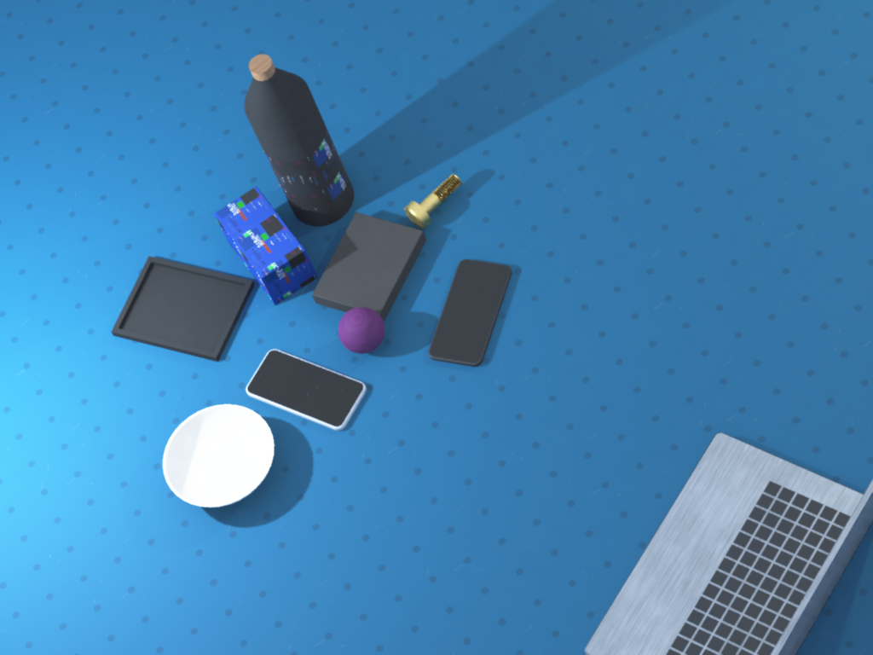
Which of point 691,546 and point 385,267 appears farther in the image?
point 385,267

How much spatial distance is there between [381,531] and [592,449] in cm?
28.3

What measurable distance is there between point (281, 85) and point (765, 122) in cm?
64.8

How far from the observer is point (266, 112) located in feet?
10.918

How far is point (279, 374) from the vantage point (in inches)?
134.42

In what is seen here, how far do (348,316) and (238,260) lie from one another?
23.2 cm

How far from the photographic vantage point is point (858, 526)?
297.6cm

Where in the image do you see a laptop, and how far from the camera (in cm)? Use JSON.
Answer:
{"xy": [737, 559], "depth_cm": 313.1}

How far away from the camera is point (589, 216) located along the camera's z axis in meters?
3.445

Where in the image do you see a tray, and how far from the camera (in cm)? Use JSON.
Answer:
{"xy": [183, 308], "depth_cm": 350.8}

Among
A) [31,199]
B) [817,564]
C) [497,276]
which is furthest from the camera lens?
[31,199]

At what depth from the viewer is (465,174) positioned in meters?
3.523

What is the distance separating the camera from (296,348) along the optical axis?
11.284ft

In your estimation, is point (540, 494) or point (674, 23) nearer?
point (540, 494)

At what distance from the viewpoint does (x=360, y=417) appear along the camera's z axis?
132.42 inches

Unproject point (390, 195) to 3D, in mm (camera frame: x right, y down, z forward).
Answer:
(-63, -178, 3533)

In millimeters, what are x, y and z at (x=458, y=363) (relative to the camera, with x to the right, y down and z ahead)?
(28, 47, 3369)

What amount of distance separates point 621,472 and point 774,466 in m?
0.190

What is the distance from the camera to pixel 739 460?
3198 millimetres
